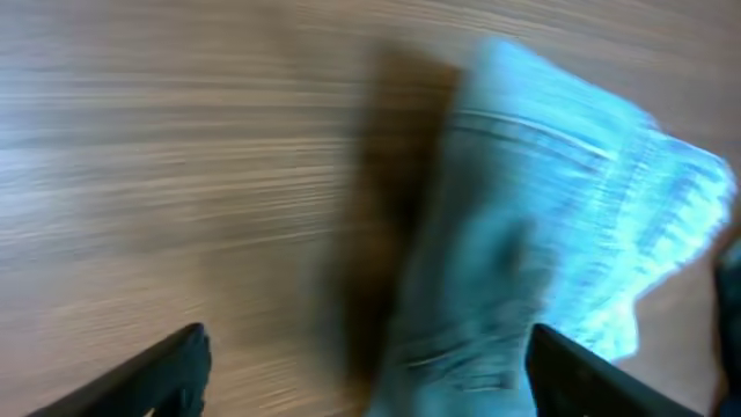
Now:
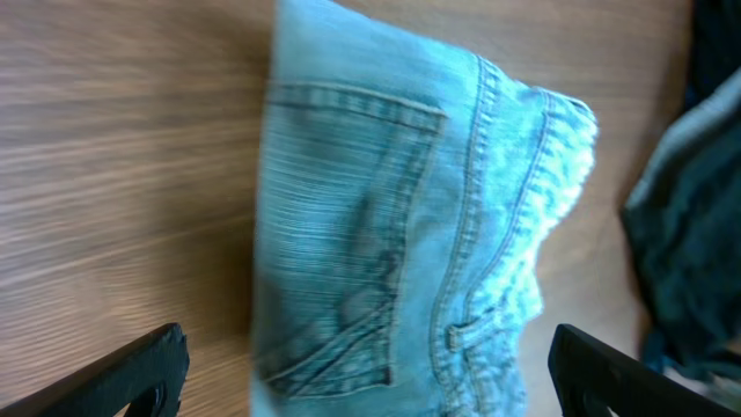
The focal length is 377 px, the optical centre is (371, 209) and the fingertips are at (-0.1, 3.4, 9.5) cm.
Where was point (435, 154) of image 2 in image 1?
[588, 189]
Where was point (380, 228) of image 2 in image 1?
[533, 248]
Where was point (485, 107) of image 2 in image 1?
[632, 152]
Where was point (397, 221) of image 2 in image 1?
[547, 244]
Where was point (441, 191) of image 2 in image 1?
[585, 223]
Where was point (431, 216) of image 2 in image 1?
[573, 243]
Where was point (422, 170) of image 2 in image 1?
[575, 202]
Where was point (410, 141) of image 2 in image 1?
[573, 176]
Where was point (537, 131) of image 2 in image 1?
[671, 179]
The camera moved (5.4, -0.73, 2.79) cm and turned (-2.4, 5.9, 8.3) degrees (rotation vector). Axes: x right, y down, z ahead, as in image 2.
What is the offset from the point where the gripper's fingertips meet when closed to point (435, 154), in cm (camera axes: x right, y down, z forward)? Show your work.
In image 1: (588, 189)
Lens distortion: small
Without the rotation = (588, 189) rotated by (2.4, -5.9, -8.3) degrees = (534, 148)
Parallax in x = 534 - 435 = 99 px
Pixels from centre = 534 - 371 = 163 px
Depth = (focal length * move right - pixels from centre * move ahead) / parallax = (377 * 5.4 - 163 * 2.79) / 99 = (2035.8 - 454.77) / 99 = 1581.03 / 99 = 16.0 cm
Right of the camera = (x - centre x) * depth / focal length = (435 - 371) * 16.0 / 377 = 2.7 cm
Down from the camera = (y - centre y) * depth / focal length = (154 - 209) * 16.0 / 377 = -2.3 cm
Offset = (right, down, depth) - fingertips = (2.7, -2.3, 16.0) - (-0.1, 3.4, 9.5) = (2.8, -5.7, 6.5) cm
Between the fingers? no
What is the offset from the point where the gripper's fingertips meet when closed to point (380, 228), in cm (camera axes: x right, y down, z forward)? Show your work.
In image 1: (533, 248)
Lens distortion: small
Without the rotation = (533, 248) rotated by (2.4, -5.9, -8.3) degrees = (491, 211)
Parallax in x = 491 - 380 = 111 px
Pixels from centre = 491 - 371 = 120 px
Depth = (focal length * move right - pixels from centre * move ahead) / parallax = (377 * 5.4 - 120 * 2.79) / 111 = (2035.8 - 334.8) / 111 = 1701 / 111 = 15.3 cm
Right of the camera = (x - centre x) * depth / focal length = (380 - 371) * 15.3 / 377 = 0.4 cm
Down from the camera = (y - centre y) * depth / focal length = (228 - 209) * 15.3 / 377 = 0.8 cm
Offset = (right, down, depth) - fingertips = (0.4, 0.8, 15.3) - (-0.1, 3.4, 9.5) = (0.5, -2.6, 5.8) cm
Between the fingers? no
